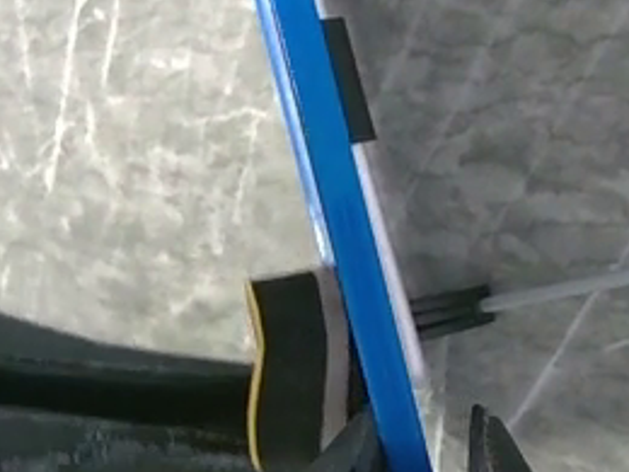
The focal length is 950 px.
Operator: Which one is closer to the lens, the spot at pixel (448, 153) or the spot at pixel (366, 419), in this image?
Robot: spot at pixel (366, 419)
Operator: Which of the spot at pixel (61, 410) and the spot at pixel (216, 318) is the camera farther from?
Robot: spot at pixel (216, 318)
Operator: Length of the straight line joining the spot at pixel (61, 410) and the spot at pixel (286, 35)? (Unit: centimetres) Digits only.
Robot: 7.9
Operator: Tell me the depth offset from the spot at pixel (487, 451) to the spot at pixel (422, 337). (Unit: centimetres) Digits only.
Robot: 21.6
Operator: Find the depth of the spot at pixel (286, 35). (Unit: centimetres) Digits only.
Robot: 12.8
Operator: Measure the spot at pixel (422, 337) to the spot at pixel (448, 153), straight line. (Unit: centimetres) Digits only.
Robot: 6.6
